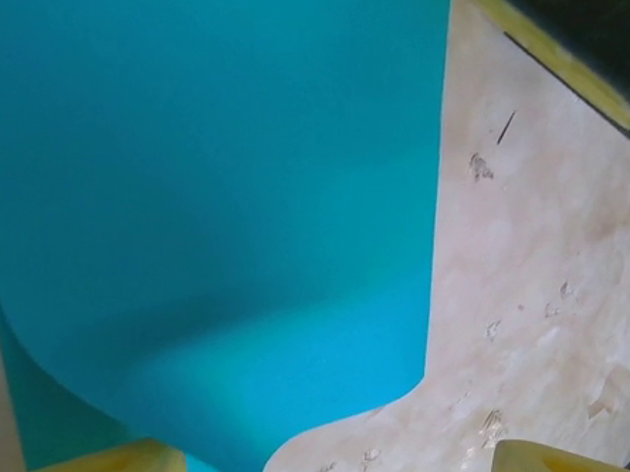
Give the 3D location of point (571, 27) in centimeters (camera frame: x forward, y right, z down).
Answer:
(6.2, 2.9, -2.3)

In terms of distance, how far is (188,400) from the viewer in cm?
10.4

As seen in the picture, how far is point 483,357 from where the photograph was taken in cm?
17.2

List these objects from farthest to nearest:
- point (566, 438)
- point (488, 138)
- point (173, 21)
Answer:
point (566, 438) → point (488, 138) → point (173, 21)

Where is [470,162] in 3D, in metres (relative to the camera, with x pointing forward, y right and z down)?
(0.141, 0.039, -0.019)

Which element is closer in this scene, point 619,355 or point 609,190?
point 609,190

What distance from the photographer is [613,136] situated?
191 millimetres

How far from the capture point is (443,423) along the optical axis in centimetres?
16.6

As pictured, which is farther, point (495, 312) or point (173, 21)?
point (495, 312)

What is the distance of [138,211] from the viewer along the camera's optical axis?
89 mm

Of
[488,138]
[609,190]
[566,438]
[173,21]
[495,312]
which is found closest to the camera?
[173,21]

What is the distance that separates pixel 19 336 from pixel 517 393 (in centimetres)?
16.6

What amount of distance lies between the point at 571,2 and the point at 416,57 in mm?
60

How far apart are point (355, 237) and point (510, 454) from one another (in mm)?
55

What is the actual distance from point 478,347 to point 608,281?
0.089 meters

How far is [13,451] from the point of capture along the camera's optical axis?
0.280 feet

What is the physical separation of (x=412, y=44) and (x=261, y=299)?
0.061 m

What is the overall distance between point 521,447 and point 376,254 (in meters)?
0.055

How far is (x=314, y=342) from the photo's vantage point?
12.1 cm

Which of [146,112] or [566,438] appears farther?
[566,438]

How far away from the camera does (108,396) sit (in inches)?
3.67

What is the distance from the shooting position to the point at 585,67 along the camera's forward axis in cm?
6.5

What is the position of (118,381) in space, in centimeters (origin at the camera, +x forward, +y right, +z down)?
(9.4, -3.3, 2.5)
